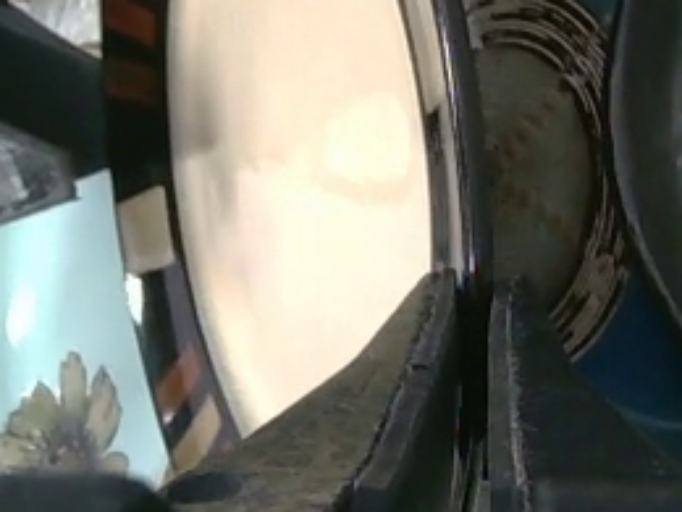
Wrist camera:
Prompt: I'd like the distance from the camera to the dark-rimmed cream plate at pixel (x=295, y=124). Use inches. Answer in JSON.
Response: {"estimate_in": 9.5}

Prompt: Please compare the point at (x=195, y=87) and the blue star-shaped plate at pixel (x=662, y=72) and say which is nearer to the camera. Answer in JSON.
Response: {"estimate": "blue star-shaped plate at pixel (x=662, y=72)"}

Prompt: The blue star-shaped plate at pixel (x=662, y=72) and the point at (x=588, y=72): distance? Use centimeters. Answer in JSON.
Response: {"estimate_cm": 1.8}

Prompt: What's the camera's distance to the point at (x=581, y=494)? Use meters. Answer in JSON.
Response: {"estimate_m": 0.034}

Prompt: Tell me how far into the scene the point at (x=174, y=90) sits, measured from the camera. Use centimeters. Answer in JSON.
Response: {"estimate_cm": 30.5}

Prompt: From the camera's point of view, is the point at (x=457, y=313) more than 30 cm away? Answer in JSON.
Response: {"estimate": false}

